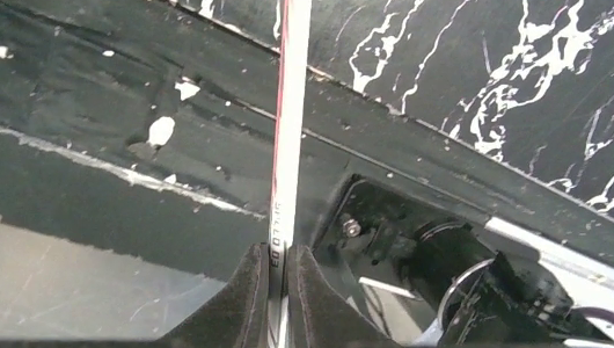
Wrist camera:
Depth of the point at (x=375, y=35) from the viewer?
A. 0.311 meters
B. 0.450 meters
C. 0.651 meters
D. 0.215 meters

A

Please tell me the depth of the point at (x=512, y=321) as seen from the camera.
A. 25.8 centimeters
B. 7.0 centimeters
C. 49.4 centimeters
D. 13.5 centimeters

A

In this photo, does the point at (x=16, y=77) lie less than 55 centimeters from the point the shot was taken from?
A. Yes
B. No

A

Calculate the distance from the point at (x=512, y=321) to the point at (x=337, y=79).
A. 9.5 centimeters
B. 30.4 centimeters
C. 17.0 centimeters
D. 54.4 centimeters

C

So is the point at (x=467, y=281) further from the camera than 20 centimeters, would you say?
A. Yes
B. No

A

